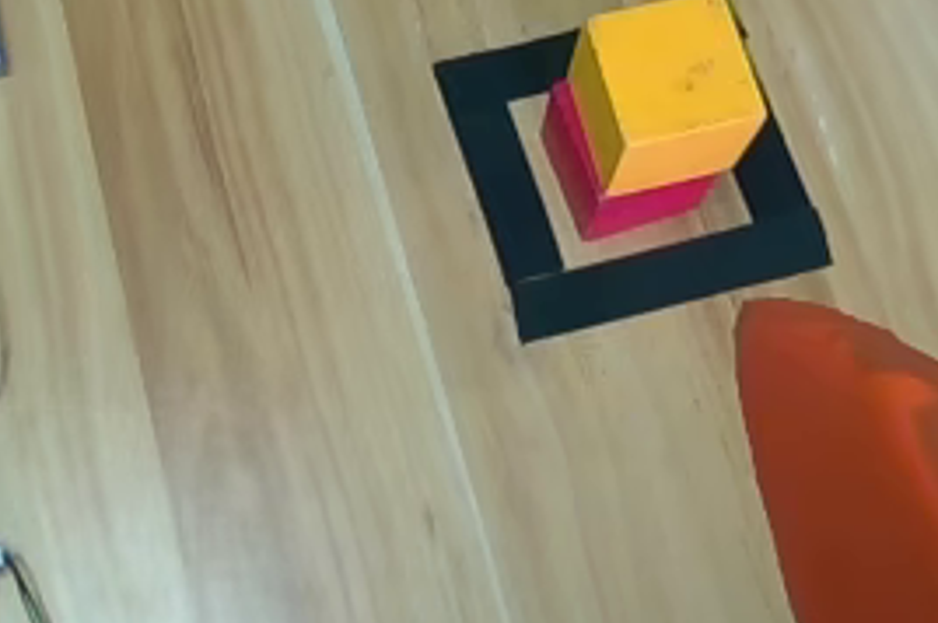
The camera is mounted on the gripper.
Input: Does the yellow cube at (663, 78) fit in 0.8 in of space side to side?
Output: No
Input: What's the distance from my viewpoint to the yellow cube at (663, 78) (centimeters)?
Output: 37.2 cm
